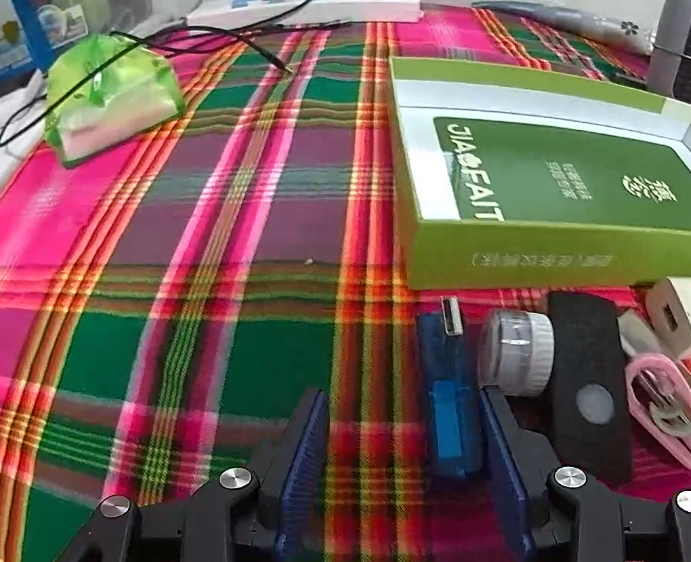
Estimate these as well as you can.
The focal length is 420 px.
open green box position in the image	x=604, y=252
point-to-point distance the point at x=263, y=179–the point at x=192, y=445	5.1 in
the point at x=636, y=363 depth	4.2 in
